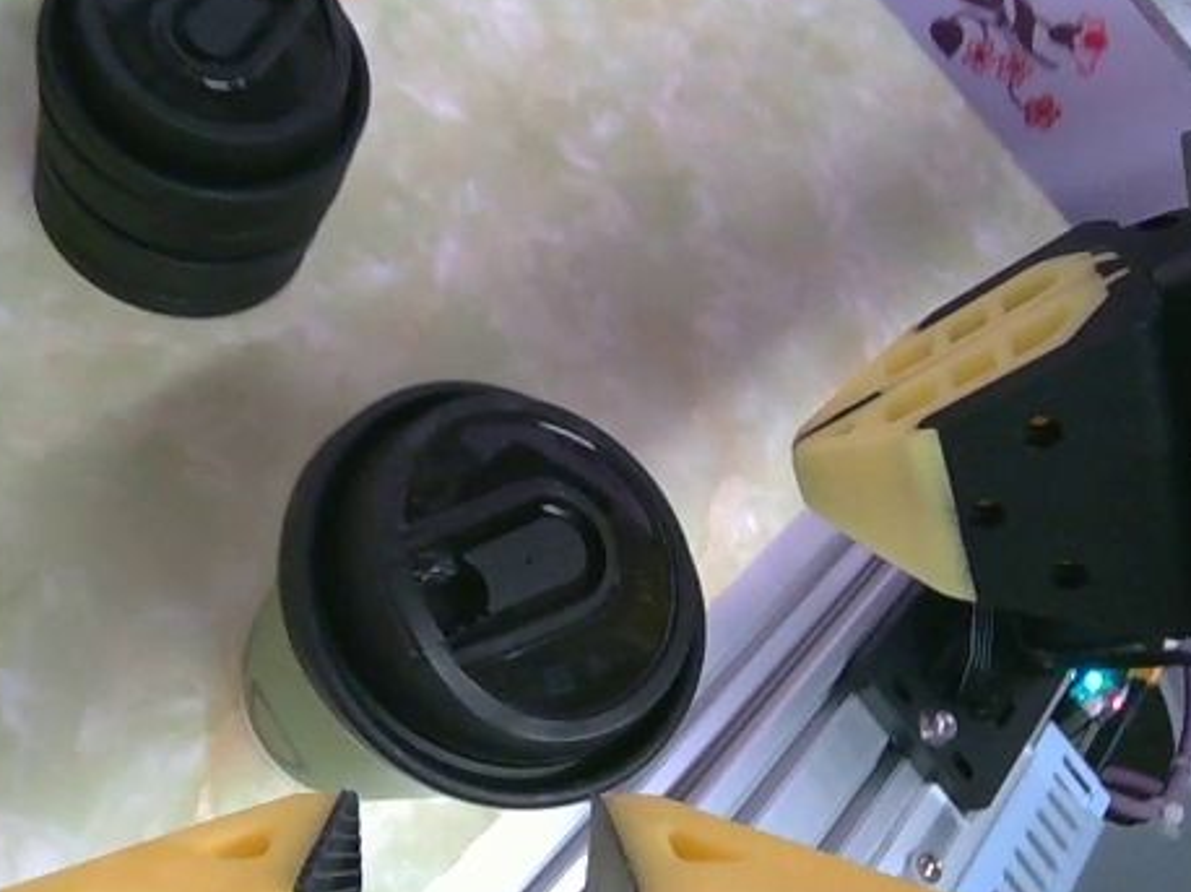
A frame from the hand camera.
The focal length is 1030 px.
Direction check: does moving the black lid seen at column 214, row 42 to the cup mean going left or right in the image?
a) right
b) left
-> a)
Does the cup have a width smaller than 0.05 m?
a) No
b) Yes
-> a)
Toward the black lid in the image: is the cup moved up or down?
a) down
b) up
-> b)
